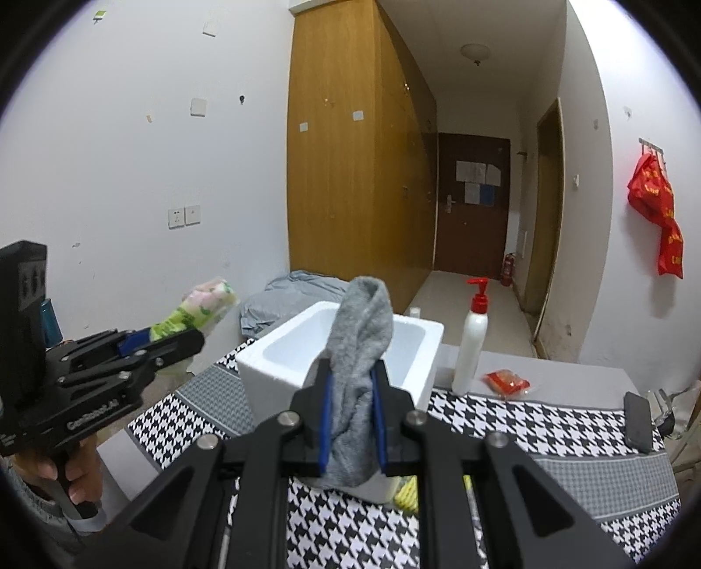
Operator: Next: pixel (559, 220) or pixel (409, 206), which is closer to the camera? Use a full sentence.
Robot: Of pixel (559, 220) and pixel (409, 206), the shallower in depth is pixel (559, 220).
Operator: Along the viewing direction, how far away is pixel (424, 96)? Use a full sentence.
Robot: From the lens, pixel (424, 96) is about 224 cm away.
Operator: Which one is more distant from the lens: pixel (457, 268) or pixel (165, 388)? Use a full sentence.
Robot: In this photo, of pixel (457, 268) and pixel (165, 388), the more distant one is pixel (457, 268).
